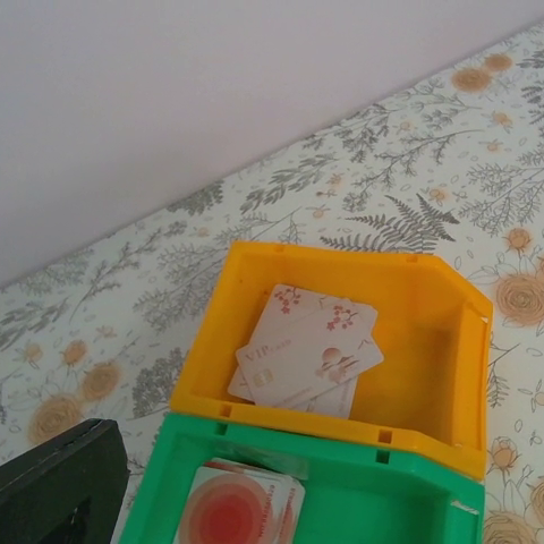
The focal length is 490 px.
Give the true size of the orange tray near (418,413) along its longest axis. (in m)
Looks like 0.182 metres.
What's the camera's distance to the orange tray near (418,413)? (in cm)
It's 33.4 centimetres away.
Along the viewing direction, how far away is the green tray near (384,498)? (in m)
Its depth is about 0.306 metres.
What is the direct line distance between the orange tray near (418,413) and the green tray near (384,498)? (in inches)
roughly 2.3 inches
